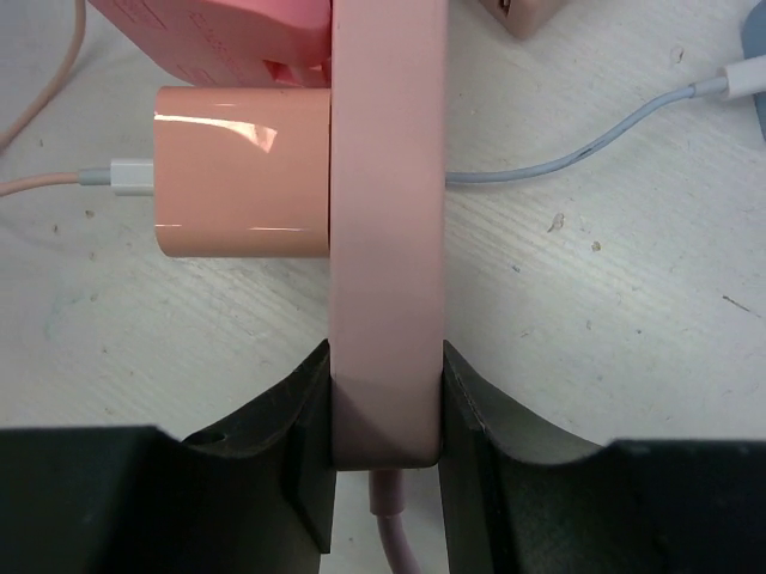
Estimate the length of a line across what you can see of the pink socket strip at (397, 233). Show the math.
True span ≈ 2.6 cm
Edges: (331, 233), (442, 234)
Span in pixels = sqrt((442 - 331)^2 + (234 - 233)^2) = 111 px
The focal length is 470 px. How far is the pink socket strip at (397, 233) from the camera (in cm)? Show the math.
Distance = focal length * true span / span in pixels = 470 * 2.6 / 111 = 11.0 cm
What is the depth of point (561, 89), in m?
0.154
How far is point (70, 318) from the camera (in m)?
0.179
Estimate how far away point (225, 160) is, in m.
0.111
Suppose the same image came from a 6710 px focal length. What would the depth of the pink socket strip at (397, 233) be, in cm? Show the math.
Distance = focal length * true span / span in pixels = 6710 * 2.6 / 111 = 157.2 cm
